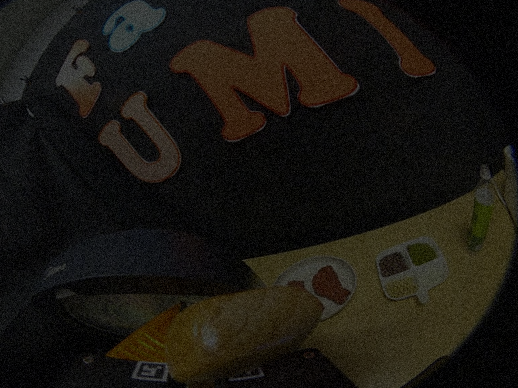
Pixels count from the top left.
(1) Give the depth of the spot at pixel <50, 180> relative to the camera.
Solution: 55.1 centimetres.
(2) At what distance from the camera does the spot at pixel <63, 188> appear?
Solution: 58.4 centimetres.
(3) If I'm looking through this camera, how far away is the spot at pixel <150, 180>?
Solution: 61.2 centimetres.
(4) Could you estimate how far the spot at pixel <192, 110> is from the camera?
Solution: 49.0 centimetres.
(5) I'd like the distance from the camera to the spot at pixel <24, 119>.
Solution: 43.3 centimetres.
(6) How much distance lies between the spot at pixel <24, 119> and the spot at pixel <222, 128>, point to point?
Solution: 87.8 centimetres.
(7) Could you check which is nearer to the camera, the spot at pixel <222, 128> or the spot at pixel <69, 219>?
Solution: The spot at pixel <222, 128>.
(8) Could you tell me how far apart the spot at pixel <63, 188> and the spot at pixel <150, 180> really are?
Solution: 41.4 centimetres.
